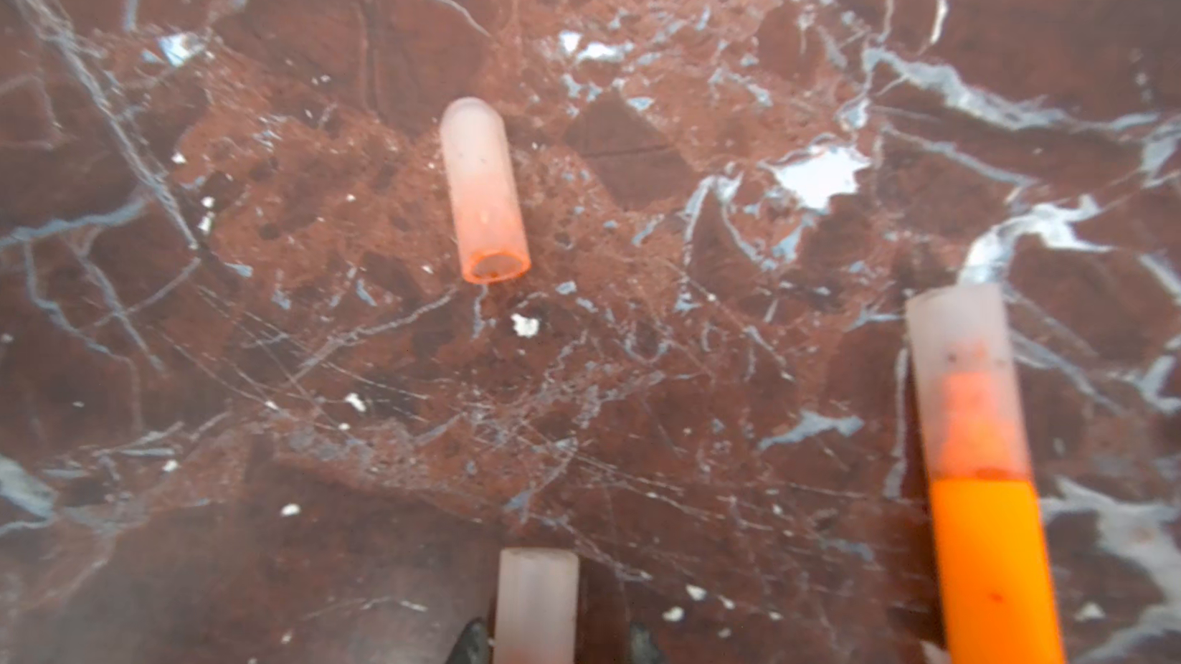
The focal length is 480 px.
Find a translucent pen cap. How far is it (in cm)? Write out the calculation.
Location: (956, 319)
Edge pixels: (953, 286), (979, 477)
Size in pixels = √((979 - 953)² + (477 - 286)²) = 193 px
True size ≈ 3.5 cm
Depth = focal length · true size / size in pixels = 480 · 3.5 / 193 = 8.7 cm
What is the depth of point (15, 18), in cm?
14.1
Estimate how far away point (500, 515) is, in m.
0.105
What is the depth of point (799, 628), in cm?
9.7
